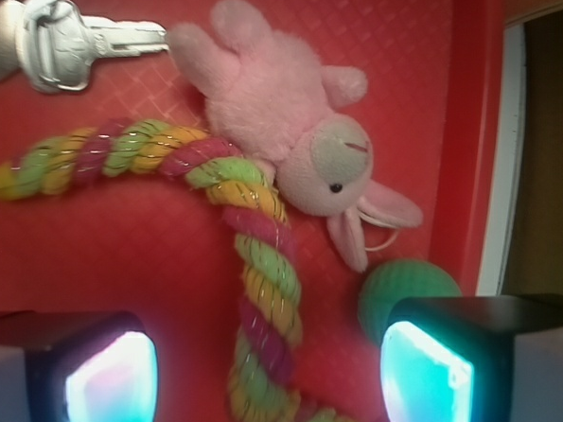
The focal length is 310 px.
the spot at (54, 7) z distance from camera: 9.1 centimeters
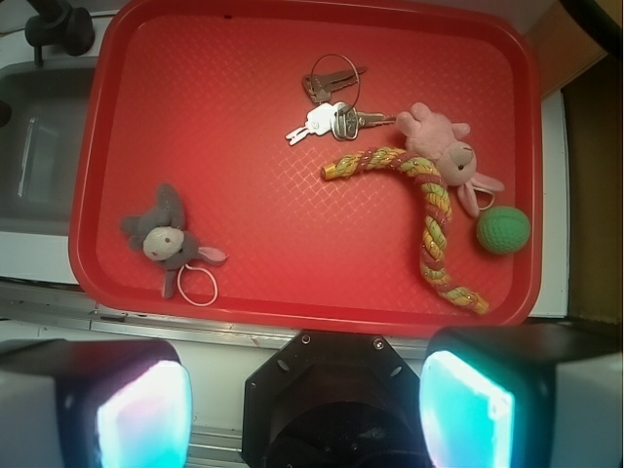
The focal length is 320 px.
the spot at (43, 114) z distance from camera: 30.5 centimeters
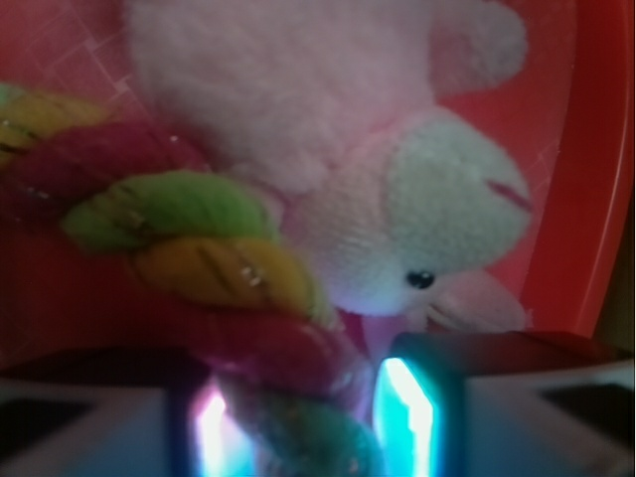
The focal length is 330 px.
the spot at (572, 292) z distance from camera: 8.8 centimeters
